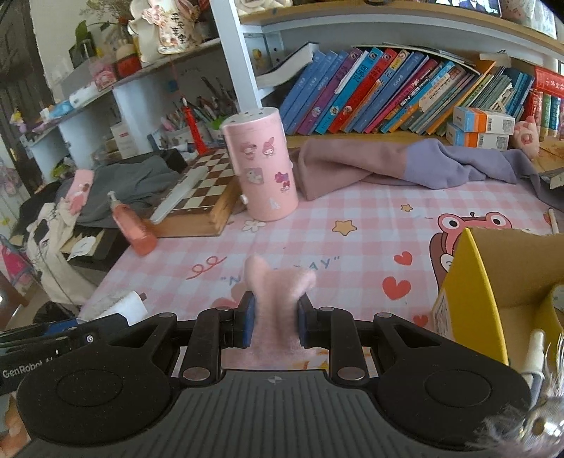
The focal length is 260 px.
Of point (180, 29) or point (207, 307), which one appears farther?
point (180, 29)

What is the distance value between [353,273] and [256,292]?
0.669 ft

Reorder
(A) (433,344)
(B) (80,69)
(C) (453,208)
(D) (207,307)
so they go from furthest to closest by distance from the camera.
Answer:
(B) (80,69) → (C) (453,208) → (D) (207,307) → (A) (433,344)

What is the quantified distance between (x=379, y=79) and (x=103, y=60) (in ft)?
2.42

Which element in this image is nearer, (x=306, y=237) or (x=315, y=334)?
(x=315, y=334)

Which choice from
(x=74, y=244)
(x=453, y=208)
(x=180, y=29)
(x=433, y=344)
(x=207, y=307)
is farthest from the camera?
(x=74, y=244)

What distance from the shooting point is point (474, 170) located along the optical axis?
37.2 cm

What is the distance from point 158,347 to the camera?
0.07 m

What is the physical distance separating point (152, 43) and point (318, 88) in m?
0.35

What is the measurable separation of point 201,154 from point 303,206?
0.31 metres

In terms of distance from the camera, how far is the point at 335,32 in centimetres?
50.6

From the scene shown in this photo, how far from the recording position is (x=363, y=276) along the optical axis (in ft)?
0.97

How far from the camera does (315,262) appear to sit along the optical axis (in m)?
0.33

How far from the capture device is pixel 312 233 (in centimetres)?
37.0

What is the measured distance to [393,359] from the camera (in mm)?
61

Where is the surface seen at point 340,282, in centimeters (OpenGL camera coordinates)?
(7.8, -5.6, -29.6)

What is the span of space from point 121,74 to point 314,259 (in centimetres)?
66.6

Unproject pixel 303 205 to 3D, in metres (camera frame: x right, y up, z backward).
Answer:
(0.049, 0.046, -0.425)

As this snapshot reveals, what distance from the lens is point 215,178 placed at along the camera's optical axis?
471mm

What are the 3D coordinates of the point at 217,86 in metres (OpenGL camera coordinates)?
(-0.162, 0.433, -0.675)

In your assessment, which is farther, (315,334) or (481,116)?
(481,116)

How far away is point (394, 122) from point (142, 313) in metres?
0.56

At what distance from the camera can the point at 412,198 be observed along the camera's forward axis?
1.256 feet
